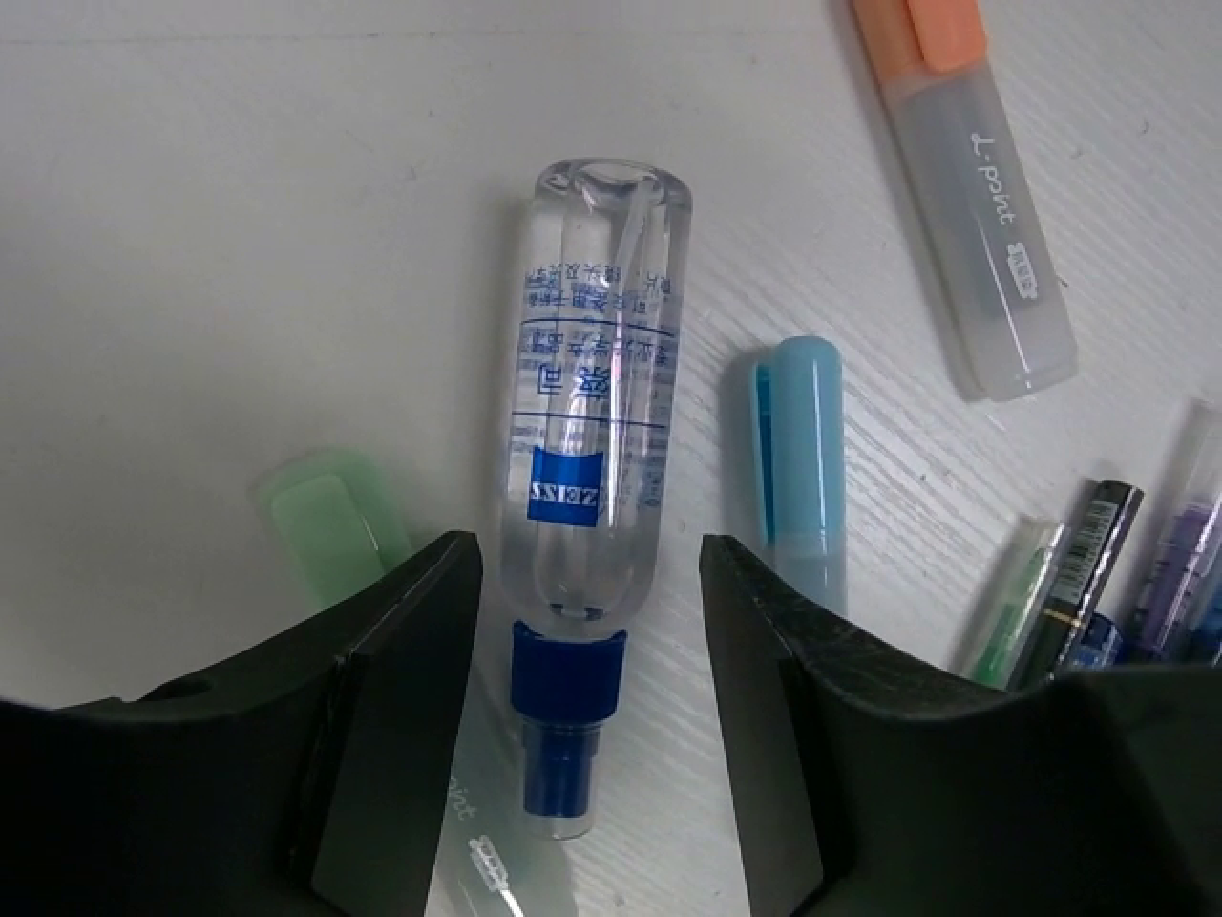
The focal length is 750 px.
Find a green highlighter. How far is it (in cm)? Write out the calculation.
Position in the image: (329, 505)
Opposite edges: (288, 548), (388, 490)
Apparent span = √((388 - 288)² + (548 - 490)²) = 116 px
Real span ≈ 2.2 cm
Distance = focal length × real span / apparent span = 750 × 2.2 / 116 = 14.2 cm
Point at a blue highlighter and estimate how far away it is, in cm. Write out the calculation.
Position in the image: (799, 383)
Opposite edges: (757, 477), (845, 474)
Apparent span = √((845 - 757)² + (477 - 474)²) = 88 px
Real span ≈ 1.9 cm
Distance = focal length × real span / apparent span = 750 × 1.9 / 88 = 16.2 cm
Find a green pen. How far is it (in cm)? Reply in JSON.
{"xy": [1041, 539], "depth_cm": 18.0}
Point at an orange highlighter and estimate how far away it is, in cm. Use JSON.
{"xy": [927, 46], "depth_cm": 15.8}
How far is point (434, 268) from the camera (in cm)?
15.9
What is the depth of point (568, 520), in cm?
13.7
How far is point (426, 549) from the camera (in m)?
0.13
